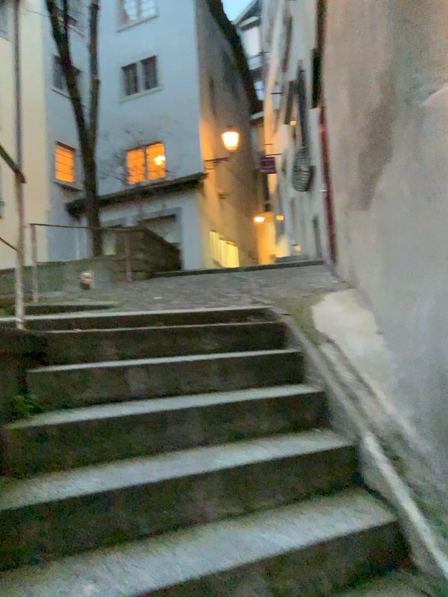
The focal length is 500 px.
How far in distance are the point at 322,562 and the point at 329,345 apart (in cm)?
141

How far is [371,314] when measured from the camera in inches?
118

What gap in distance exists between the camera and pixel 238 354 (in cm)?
267

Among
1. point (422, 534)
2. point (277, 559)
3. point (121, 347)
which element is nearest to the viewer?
point (277, 559)

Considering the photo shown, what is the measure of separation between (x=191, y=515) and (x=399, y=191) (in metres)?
1.58

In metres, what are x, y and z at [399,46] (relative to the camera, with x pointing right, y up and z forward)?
(0.69, 0.96, 1.94)

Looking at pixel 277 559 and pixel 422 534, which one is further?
pixel 422 534

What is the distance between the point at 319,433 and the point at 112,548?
101cm

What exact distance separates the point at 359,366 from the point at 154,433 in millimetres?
1100

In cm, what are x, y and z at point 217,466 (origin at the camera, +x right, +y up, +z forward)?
(-2, -65, 184)

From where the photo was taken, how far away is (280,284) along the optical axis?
15.2 feet

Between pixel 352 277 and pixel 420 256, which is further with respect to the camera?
pixel 352 277

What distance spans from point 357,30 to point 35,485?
284 cm

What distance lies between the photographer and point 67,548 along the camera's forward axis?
1.52m

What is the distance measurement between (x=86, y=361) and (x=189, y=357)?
540 millimetres

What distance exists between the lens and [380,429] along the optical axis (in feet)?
6.77

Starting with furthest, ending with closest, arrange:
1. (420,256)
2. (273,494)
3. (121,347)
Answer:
1. (121,347)
2. (420,256)
3. (273,494)

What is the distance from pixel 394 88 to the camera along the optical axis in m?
2.07

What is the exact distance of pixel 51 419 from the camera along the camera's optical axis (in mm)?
1886

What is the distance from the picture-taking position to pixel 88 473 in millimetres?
1801

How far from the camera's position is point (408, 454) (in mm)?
1924

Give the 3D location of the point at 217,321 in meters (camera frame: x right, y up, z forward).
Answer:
(-0.04, -0.19, 3.10)

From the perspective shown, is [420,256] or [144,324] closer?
[420,256]
